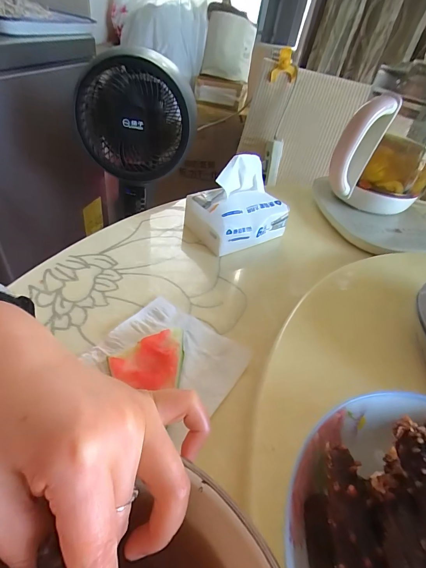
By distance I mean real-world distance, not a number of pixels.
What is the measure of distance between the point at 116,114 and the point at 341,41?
33.93 inches

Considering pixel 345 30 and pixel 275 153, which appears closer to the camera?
pixel 275 153

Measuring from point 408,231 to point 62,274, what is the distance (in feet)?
1.722

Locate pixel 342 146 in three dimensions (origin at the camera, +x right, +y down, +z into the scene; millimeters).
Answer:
(192, -204, 456)

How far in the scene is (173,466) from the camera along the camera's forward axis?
14.8 cm

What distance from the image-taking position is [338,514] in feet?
0.500

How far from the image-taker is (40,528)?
0.432 feet

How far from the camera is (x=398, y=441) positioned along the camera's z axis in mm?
157

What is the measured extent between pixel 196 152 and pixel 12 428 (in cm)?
106.2

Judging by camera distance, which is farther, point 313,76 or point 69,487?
point 313,76

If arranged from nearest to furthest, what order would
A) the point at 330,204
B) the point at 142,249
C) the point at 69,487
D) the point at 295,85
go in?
the point at 69,487, the point at 142,249, the point at 330,204, the point at 295,85

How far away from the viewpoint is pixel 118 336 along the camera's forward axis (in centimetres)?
30.4

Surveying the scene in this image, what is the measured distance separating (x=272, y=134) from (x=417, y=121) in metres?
0.504

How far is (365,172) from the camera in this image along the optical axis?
19.20 inches

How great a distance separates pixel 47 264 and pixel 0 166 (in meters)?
1.027

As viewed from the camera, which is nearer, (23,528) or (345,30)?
(23,528)

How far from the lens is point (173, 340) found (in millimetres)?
291

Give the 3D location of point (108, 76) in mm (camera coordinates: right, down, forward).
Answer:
(-198, -395, 582)

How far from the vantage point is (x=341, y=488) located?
15.9cm

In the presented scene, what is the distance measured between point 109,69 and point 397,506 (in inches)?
27.83

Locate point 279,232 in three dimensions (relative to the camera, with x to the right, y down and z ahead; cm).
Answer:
(10.2, -8.0, 47.2)

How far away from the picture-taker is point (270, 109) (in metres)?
0.866

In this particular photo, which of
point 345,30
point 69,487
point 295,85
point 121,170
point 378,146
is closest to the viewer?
point 69,487
